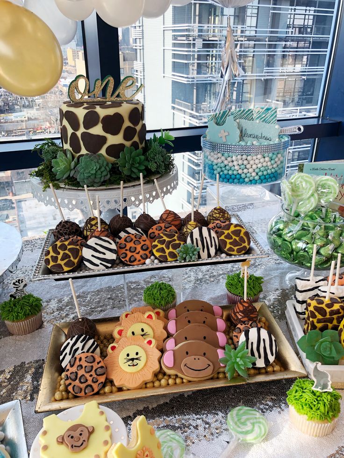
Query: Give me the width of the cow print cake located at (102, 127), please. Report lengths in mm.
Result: 154
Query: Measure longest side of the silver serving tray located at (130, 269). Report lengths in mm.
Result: 349
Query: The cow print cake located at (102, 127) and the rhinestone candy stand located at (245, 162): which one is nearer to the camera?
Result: cow print cake
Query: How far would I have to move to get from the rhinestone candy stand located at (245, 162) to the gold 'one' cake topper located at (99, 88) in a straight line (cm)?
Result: 34.8
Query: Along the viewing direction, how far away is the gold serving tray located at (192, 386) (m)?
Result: 0.779
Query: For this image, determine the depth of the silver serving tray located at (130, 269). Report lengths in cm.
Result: 83.9
